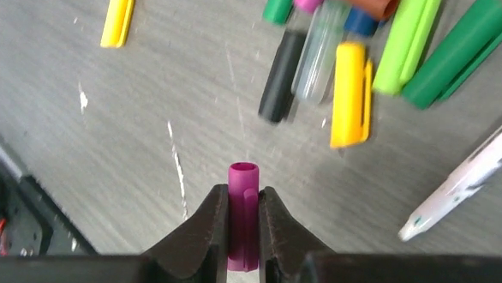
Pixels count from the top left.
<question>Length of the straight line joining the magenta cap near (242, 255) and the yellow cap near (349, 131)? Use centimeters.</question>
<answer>6.3</answer>
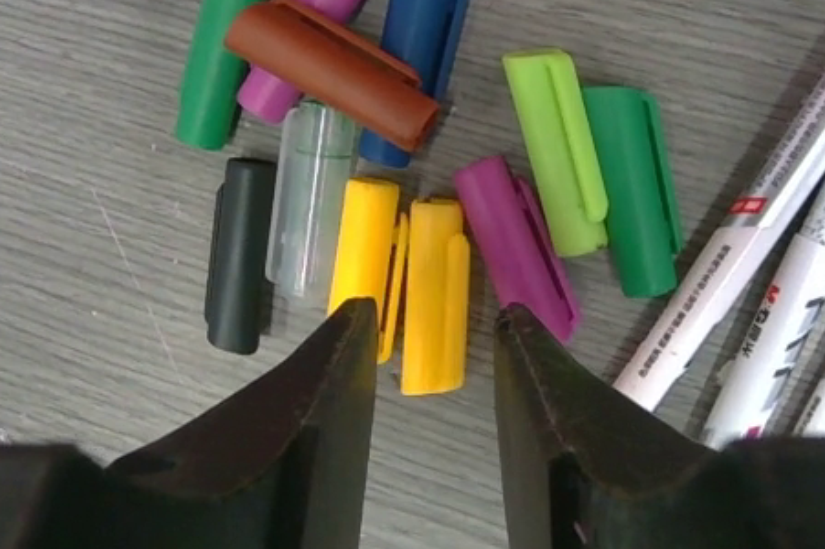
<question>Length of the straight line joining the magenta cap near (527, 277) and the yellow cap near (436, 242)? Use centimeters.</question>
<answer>2.0</answer>
